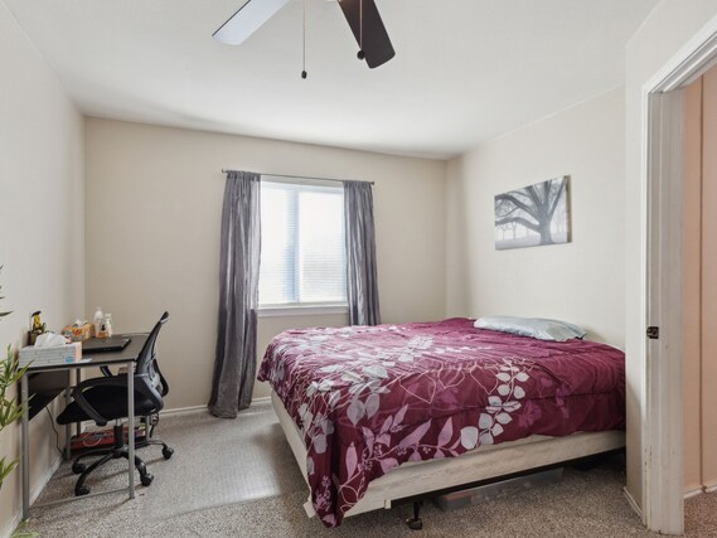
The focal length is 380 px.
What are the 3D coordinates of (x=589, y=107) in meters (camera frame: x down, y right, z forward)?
(-1.25, 1.78, 3.07)

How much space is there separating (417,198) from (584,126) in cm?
184

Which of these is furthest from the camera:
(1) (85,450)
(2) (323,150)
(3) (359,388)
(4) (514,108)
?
(2) (323,150)

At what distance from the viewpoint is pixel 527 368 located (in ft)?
7.18

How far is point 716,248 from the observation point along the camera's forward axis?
87.9 inches

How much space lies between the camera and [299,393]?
207 centimetres

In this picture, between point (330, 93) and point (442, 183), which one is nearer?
point (330, 93)

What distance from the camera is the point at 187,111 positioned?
10.3ft

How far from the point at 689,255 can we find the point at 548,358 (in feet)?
2.98

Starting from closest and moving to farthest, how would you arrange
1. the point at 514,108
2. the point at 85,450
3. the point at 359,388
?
the point at 359,388 < the point at 85,450 < the point at 514,108

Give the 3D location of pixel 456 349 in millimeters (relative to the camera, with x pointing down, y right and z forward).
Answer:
(530, 641, 2555)

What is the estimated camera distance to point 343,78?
268cm

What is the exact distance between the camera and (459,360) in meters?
2.21

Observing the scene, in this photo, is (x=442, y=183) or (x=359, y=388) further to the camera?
(x=442, y=183)

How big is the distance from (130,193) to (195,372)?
5.68 ft

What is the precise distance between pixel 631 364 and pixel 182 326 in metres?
3.39

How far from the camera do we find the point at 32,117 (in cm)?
213

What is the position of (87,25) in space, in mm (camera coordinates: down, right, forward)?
(-1340, -1494, 2055)

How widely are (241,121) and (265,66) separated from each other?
3.23ft

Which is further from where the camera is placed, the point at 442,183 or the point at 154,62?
the point at 442,183

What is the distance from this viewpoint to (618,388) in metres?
2.33

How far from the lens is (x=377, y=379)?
1883 millimetres

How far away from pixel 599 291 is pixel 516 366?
125cm
